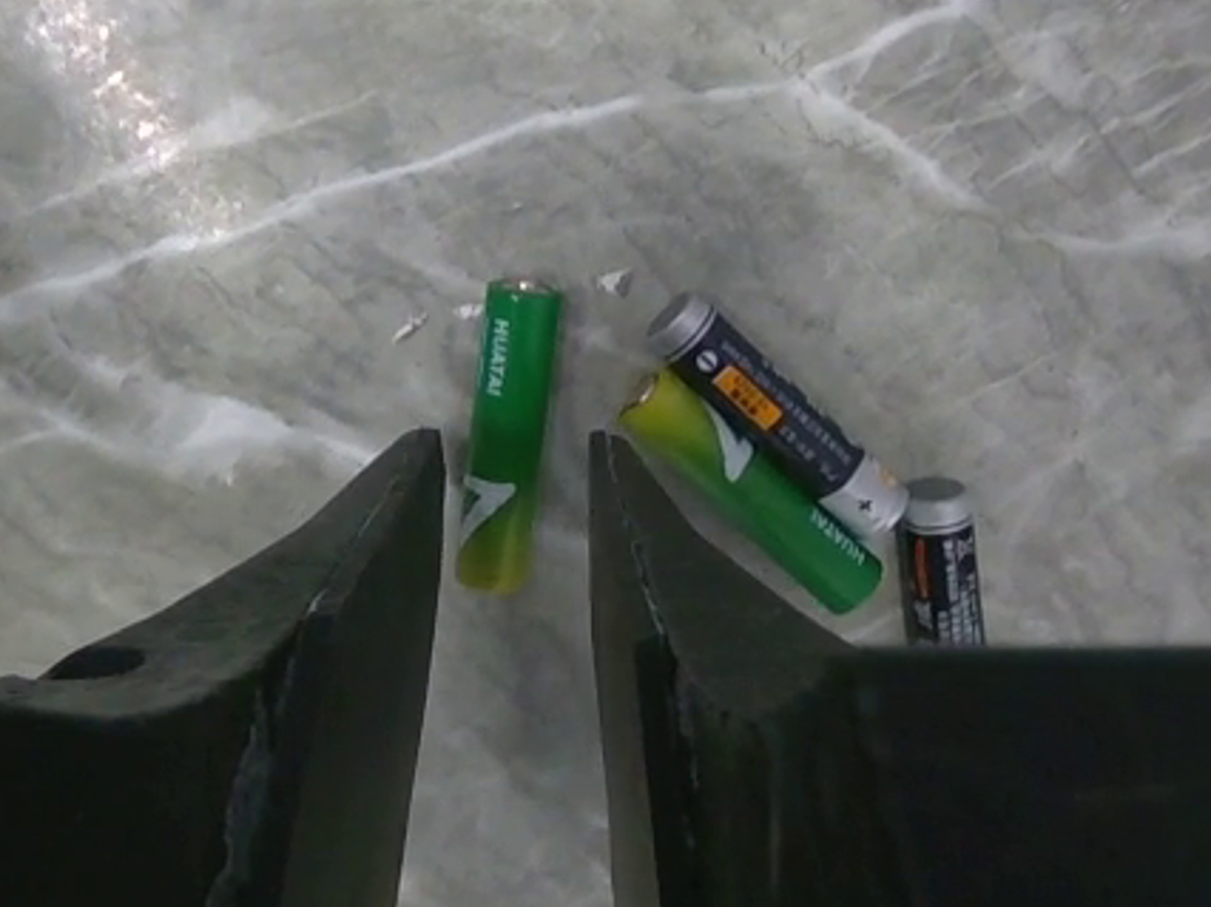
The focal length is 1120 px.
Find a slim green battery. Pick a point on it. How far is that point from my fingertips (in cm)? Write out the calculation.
Where the fingertips would meet: pixel (510, 460), depth ≈ 14.9 cm
Slim green battery: pixel (672, 425), depth ≈ 15.0 cm
Ahead = object depth - fingertip depth = 15.0 - 14.9 = 0.1 cm
Right of the fingertips ≈ 2.2 cm
Down from the fingertips ≈ -0.5 cm
Total distance = √(ahead² + right² + down²) = √(0.1² + 2.2² + (-0.5)²) = 2.3 cm
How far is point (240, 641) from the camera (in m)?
0.080
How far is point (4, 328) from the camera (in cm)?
15.7
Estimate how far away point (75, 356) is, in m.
0.158
